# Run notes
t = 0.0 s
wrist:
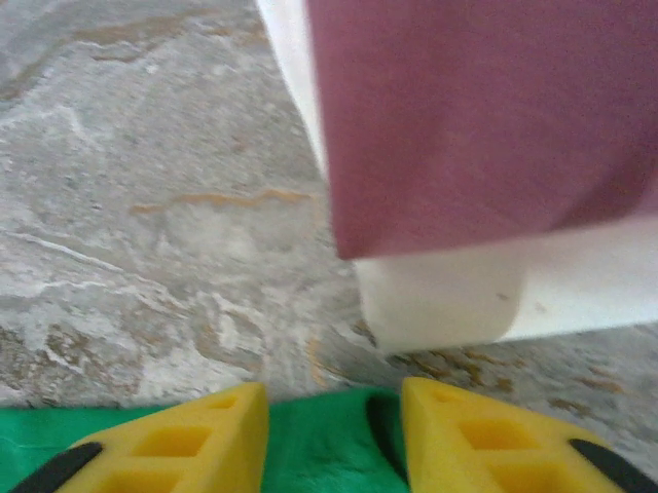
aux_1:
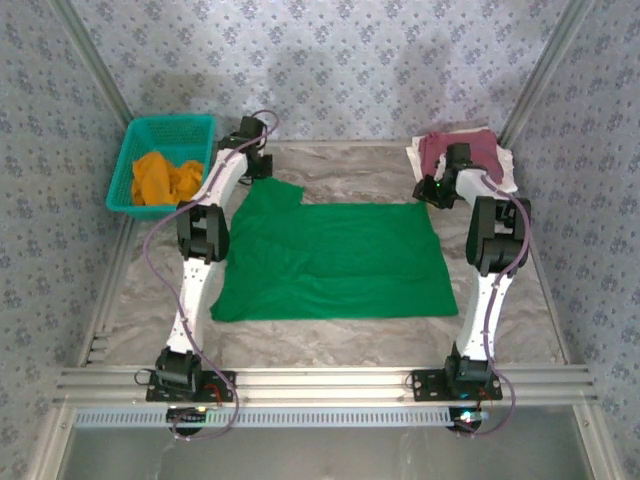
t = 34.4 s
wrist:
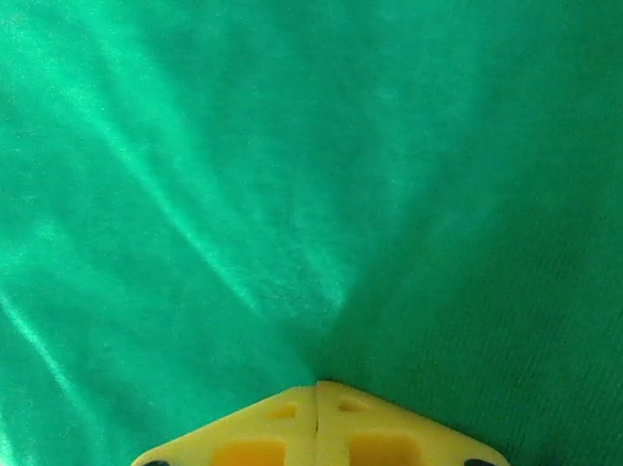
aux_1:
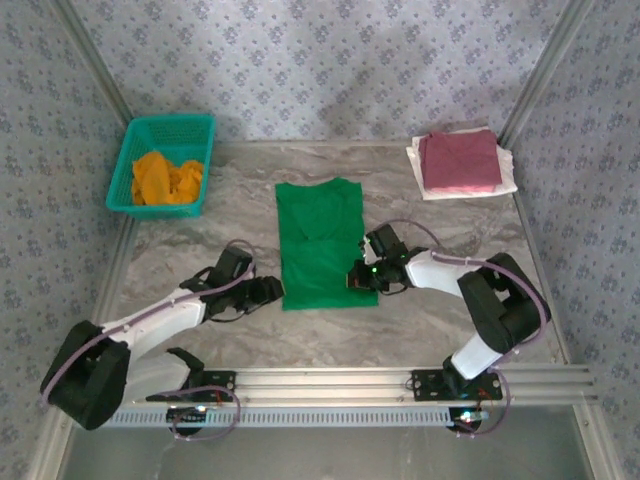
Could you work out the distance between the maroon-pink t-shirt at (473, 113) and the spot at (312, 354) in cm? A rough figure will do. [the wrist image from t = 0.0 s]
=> 8
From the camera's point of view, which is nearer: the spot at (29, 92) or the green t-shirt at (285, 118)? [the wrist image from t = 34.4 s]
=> green t-shirt at (285, 118)
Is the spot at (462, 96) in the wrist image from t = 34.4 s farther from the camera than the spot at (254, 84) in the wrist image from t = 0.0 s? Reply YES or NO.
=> NO
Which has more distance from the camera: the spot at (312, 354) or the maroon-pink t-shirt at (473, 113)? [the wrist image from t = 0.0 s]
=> spot at (312, 354)
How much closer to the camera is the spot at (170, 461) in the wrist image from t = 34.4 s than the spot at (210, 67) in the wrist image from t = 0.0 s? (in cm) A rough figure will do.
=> 5
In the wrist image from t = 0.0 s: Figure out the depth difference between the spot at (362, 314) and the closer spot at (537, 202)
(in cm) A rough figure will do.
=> 5
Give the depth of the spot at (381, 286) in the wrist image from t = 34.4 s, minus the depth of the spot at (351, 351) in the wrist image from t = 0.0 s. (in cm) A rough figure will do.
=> -3
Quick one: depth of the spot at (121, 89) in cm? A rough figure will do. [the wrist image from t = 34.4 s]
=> 11
